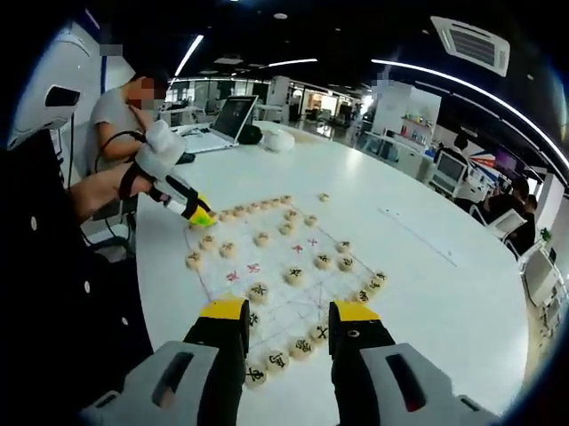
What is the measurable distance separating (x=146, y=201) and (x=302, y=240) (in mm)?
390

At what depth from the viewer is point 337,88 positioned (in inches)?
191.38

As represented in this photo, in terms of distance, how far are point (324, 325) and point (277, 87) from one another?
6433 mm

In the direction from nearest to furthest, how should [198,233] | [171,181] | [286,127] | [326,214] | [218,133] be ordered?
1. [171,181]
2. [198,233]
3. [326,214]
4. [218,133]
5. [286,127]

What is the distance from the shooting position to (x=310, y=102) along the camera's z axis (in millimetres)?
5356

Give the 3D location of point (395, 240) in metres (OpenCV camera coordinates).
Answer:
(0.246, 0.060, 0.383)

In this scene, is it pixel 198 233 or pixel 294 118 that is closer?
pixel 198 233

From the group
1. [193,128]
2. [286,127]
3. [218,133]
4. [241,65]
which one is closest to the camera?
[218,133]

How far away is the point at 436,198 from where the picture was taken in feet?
2.252

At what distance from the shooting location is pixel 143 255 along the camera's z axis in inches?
9.65

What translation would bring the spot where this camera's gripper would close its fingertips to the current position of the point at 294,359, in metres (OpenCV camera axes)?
(-0.004, 0.112, 0.039)

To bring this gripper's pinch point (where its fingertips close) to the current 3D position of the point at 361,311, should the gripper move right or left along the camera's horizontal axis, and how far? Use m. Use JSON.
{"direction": "right", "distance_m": 0.029}

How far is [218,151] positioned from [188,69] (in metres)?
6.240

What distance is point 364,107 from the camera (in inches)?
182.12

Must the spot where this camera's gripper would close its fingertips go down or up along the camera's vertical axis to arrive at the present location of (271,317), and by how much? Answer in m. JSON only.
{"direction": "down", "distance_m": 0.075}

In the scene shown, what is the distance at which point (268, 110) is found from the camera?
17.430 feet

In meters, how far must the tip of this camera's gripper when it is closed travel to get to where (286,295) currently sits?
0.130

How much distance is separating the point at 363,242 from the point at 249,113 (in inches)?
27.62

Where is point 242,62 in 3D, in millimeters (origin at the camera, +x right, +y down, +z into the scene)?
(-1459, -4776, 4333)

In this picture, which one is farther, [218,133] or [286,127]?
[286,127]

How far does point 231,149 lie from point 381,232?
2.214 ft

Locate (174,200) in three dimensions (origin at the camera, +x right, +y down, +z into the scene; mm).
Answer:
(-180, -22, 257)

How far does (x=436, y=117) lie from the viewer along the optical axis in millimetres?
2467

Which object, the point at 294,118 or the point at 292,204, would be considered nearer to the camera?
the point at 292,204

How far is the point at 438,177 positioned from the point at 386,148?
1785mm

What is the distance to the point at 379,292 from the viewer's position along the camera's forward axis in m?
0.260

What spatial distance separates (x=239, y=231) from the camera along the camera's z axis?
34.0 centimetres
